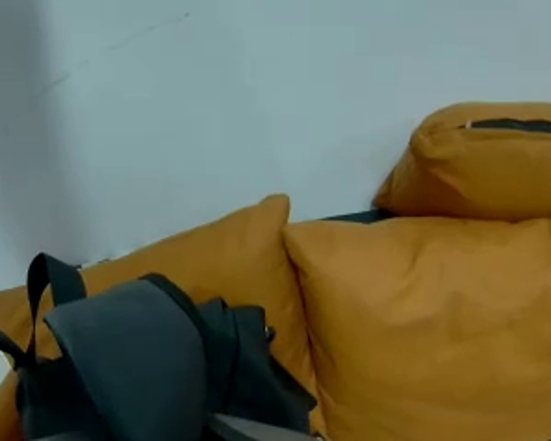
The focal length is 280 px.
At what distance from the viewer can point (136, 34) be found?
0.292 m

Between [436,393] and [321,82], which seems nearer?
[436,393]

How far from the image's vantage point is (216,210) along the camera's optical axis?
40.7cm

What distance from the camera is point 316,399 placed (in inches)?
12.92

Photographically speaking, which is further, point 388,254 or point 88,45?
point 88,45

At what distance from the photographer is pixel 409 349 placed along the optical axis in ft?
0.777

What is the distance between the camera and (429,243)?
0.252 metres

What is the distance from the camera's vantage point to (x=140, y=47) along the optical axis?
0.300 metres

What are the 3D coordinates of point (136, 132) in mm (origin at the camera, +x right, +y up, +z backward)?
(-178, 126, -347)

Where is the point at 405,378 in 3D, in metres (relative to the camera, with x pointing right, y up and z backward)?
(0.134, -0.143, -0.245)

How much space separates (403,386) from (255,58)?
0.379m

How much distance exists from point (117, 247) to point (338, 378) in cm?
39.8

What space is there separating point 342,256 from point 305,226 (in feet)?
0.135

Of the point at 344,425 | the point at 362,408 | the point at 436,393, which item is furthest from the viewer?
the point at 344,425

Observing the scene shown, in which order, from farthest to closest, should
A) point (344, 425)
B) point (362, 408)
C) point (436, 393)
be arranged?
point (344, 425) → point (362, 408) → point (436, 393)

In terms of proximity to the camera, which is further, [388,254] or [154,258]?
[154,258]

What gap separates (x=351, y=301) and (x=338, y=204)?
7.59 inches

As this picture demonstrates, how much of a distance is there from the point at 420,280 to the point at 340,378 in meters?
0.131

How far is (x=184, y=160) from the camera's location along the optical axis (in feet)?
1.217

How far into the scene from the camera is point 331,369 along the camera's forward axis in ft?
0.913

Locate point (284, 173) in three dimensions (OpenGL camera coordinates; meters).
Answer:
(0.013, 0.062, -0.385)

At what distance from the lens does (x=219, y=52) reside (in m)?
0.313

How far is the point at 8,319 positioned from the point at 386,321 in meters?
0.526
